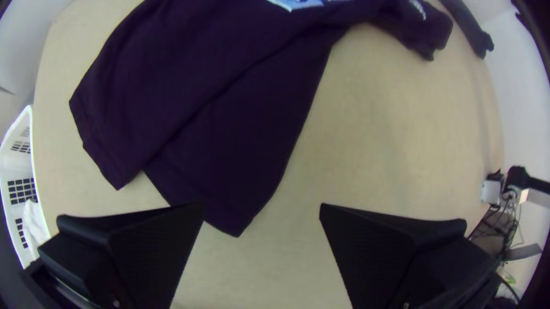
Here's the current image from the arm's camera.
1. At what distance from the camera does the spot at pixel [233, 50] appear in centimeters?
18.7 cm
2. At what distance from the camera does the spot at pixel [181, 228] appear in centimeters?
8.0 cm
3. At what distance from the camera does the spot at pixel [254, 136] appear in centimeters?
19.3 cm
